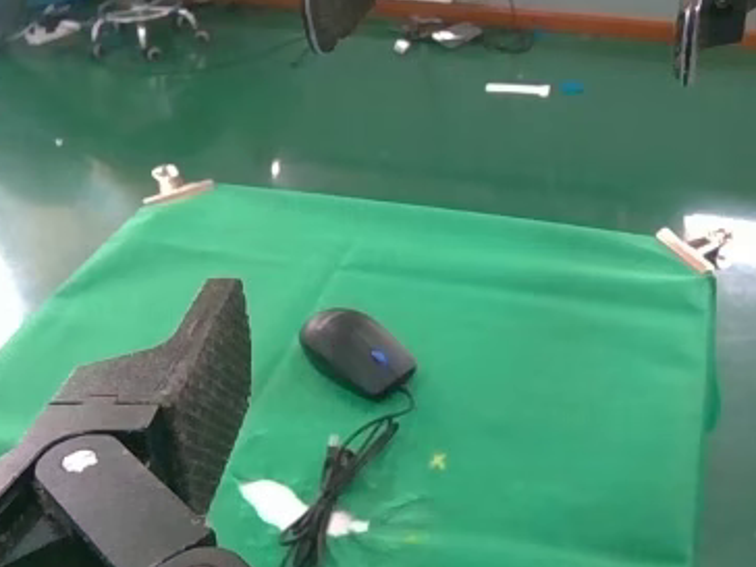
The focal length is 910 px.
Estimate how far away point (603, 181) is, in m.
2.351
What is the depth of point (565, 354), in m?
0.759
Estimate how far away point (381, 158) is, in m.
2.449
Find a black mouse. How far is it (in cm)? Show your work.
Pixel: (356, 349)
Edges: (316, 313), (395, 392)
Span in the image = sqrt((395 - 316)^2 + (392 - 313)^2) = 112 px
True span: about 9.3 cm
Depth = focal length * true span / span in the image = 910 * 9.3 / 112 = 75.6 cm
